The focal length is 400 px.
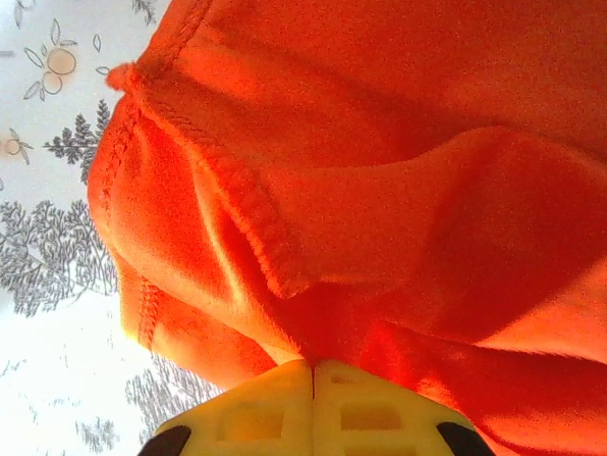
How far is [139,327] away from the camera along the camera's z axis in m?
0.160

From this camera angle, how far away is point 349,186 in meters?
0.133

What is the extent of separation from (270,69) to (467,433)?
5.63 inches

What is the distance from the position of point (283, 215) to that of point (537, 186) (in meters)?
0.100

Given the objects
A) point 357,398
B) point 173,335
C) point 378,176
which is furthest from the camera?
point 173,335

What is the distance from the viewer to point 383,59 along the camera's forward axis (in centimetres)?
15.9

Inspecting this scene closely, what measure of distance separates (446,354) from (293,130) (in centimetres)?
10.5

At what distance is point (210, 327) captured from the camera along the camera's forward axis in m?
0.155

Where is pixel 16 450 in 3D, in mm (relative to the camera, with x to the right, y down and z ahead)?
(-131, 102, 181)

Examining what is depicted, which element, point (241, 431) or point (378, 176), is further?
point (378, 176)

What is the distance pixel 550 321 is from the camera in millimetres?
145

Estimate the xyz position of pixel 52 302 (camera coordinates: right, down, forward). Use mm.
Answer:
(-113, 33, 178)

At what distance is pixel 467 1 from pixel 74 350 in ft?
0.729

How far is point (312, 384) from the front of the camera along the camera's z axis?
78mm

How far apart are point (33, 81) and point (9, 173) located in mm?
42

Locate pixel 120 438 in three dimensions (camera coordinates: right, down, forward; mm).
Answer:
(-82, 94, 177)

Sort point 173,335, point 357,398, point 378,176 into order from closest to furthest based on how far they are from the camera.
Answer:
1. point 357,398
2. point 378,176
3. point 173,335

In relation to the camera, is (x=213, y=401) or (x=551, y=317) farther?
(x=551, y=317)

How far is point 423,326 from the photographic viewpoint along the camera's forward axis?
0.147m

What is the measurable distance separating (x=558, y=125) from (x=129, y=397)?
21.2 cm

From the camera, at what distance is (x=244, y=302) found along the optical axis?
112mm

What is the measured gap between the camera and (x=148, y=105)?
14.4 cm

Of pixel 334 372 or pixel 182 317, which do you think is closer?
pixel 334 372
